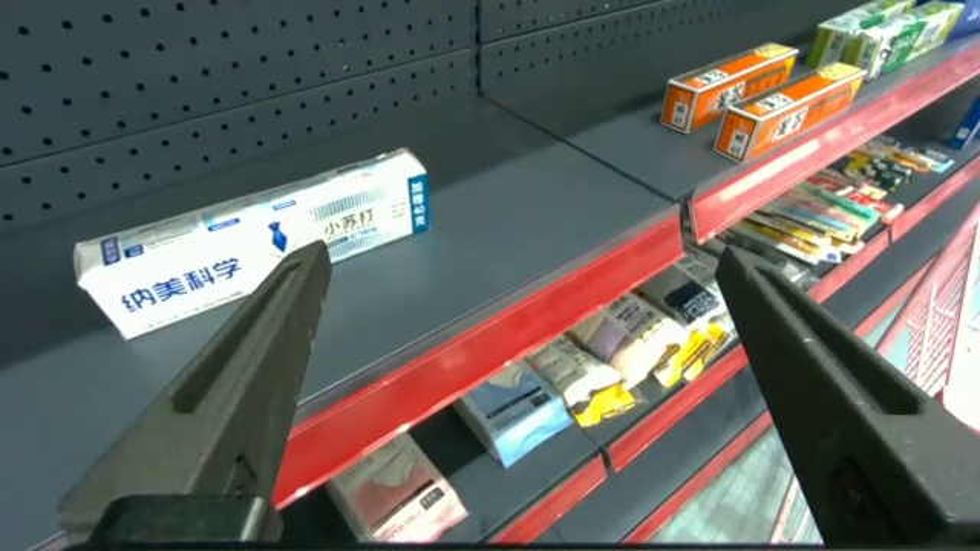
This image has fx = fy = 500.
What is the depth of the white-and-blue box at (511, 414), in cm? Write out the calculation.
Physical span ≈ 12.8 cm
Edges: (478, 437), (550, 388)
Span in the image = √((550 − 478)² + (437 − 388)²) = 87 px
Distance = focal length × physical span ÷ span in the image = 500 × 12.8 ÷ 87 = 73.6 cm
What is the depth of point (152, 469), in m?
0.069
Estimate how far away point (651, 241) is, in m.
0.413
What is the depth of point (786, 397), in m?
0.099
